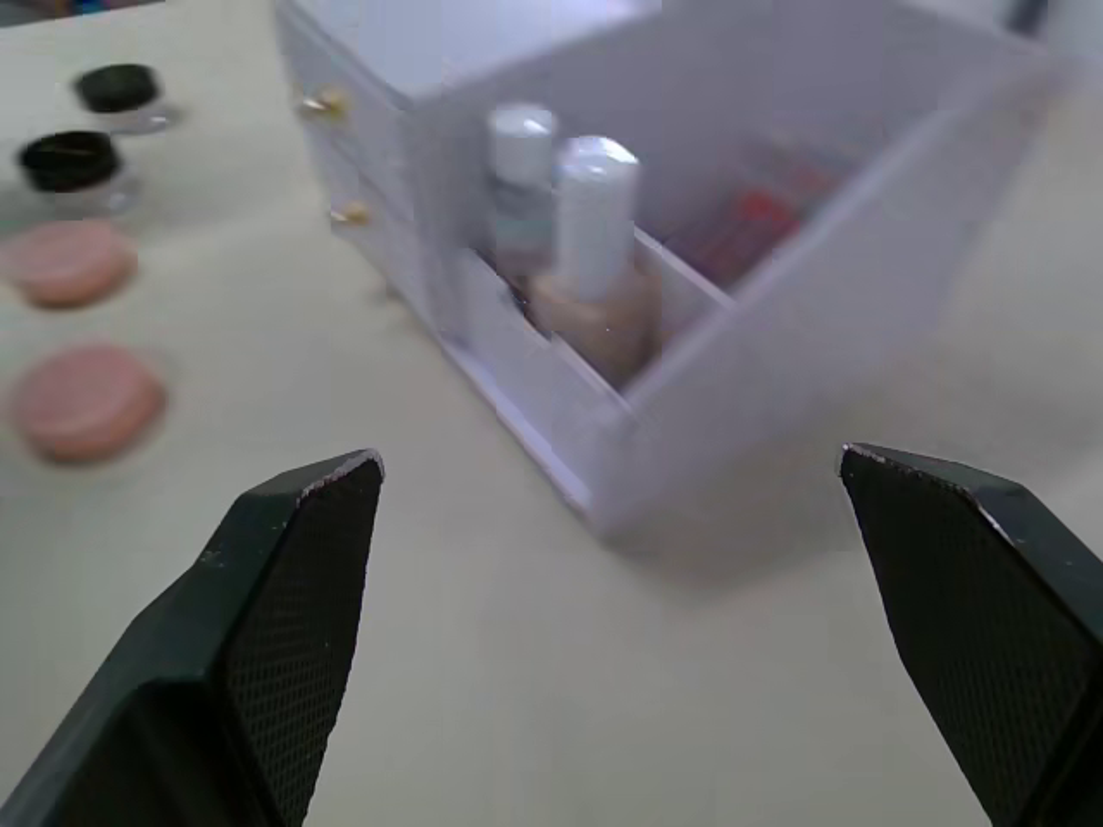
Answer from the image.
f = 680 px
To help someone find the gold knob, should I tell them to look left of the tan bottle at [592, 300] in the image?
yes
If I stand where the camera is, which way do I move my hand to go from the gold knob to the white cap at [598, 171], left or right?
right
In a coordinate system for this image where y increases upward, would the tan bottle at [592, 300] get a lower y value than the white cap at [598, 171]?
yes
